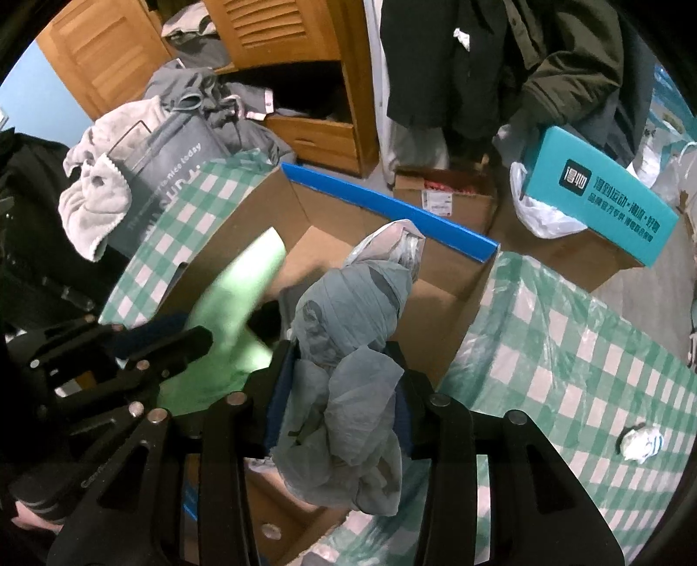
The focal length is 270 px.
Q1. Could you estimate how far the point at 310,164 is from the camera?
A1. 0.902 meters

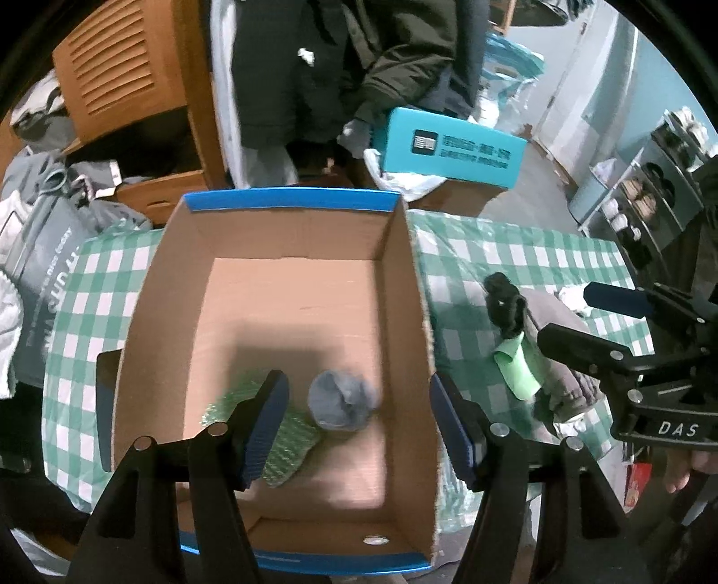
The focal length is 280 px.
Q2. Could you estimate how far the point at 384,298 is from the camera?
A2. 0.314 meters

